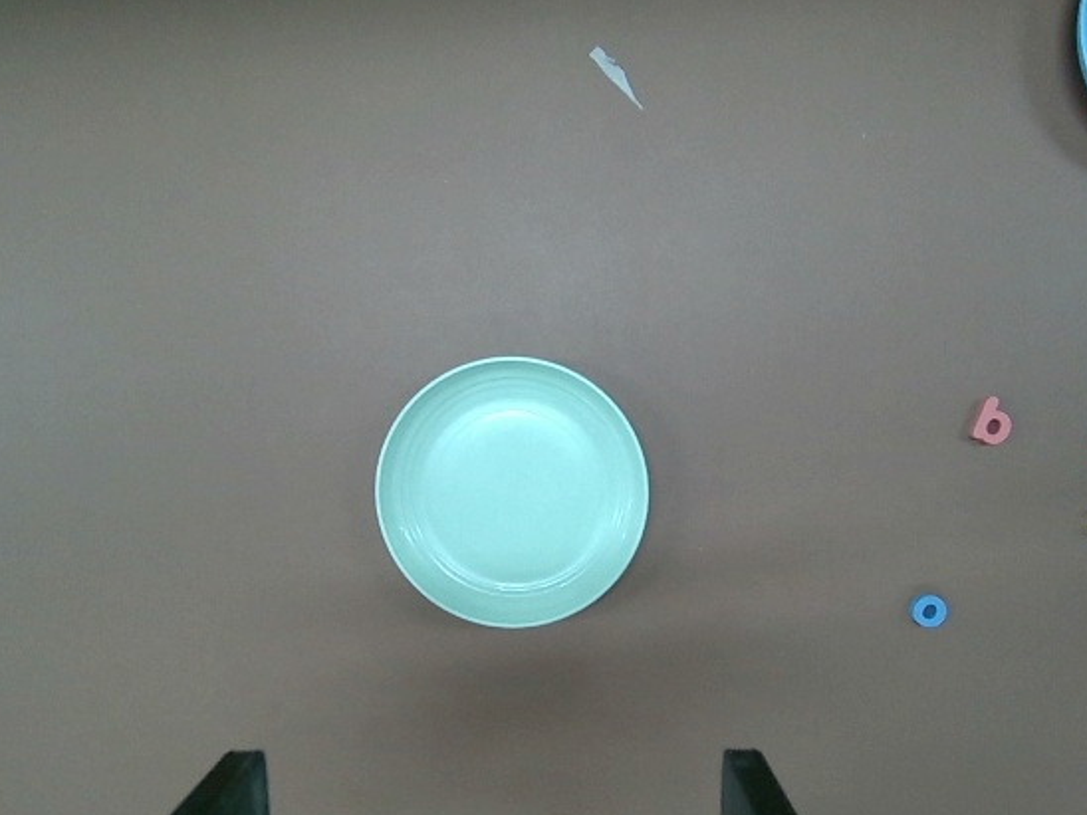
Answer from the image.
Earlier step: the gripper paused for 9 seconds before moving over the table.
Operator: Guess how far the green plate @ (510, 492) is from the lens. Use a full sentence.
Robot: The image puts the green plate @ (510, 492) at a depth of 57.6 cm.
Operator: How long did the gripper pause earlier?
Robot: The gripper paused for 9 seconds.
Operator: Estimate the green plate @ (510, 492)'s real width, not how big it looks in the image. Use a full sentence.
Robot: The width across the green plate @ (510, 492) works out to 19.8 cm.
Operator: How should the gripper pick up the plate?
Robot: Grip it gently by the rim and keep it level while lifting.
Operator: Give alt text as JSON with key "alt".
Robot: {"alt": "Top-down view of a mint plate on a plain grey-brown surface, with small pink and blue pieces to the right"}
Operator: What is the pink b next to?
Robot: The blue ring-shaped piece
